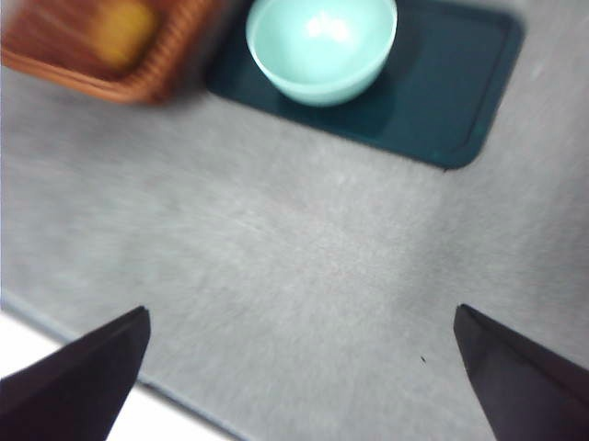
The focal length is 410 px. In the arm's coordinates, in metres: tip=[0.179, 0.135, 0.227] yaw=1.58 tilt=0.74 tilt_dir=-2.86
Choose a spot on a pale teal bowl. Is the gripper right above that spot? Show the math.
Pale teal bowl: pixel (322, 50)
Going straight down, the gripper lands at: (365, 346)
Offset right in the picture: about -0.027 m
Offset up in the picture: about 0.261 m
Picture right, in the arm's axes = (cos(yaw), sin(yaw)) = (cos(1.58), sin(1.58)) = (-0.009, 1.000)
Picture up, in the arm's axes = (-sin(yaw), cos(yaw)) = (-1.000, -0.009)
Move = offset right * picture right + offset up * picture up = -0.027 * (-0.009, 1.000) + 0.261 * (-1.000, -0.009) = (-0.261, -0.029) m
New position = tip + move = (0.179, 0.135) + (-0.261, -0.029) = (-0.082, 0.106) m
Length of the move = sqrt((-0.261)^2 + (-0.029)^2) = 0.263 m
Lined up (within 0.02 m)? 0.263 >= 0.02, so no
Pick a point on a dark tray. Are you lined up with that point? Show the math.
Dark tray: pixel (430, 106)
Going straight down, the gripper lands at: (365, 346)
Offset right in the picture: about 0.063 m
Offset up in the picture: about 0.196 m
Picture right, in the arm's axes = (cos(yaw), sin(yaw)) = (cos(1.58), sin(1.58)) = (-0.009, 1.000)
Picture up, in the arm's axes = (-sin(yaw), cos(yaw)) = (-1.000, -0.009)
Move = offset right * picture right + offset up * picture up = 0.063 * (-0.009, 1.000) + 0.196 * (-1.000, -0.009) = (-0.197, 0.061) m
New position = tip + move = (0.179, 0.135) + (-0.197, 0.061) = (-0.018, 0.196) m
Length of the move = sqrt((-0.197)^2 + 0.061^2) = 0.206 m
Lined up (within 0.02 m)? 0.206 >= 0.02, so no
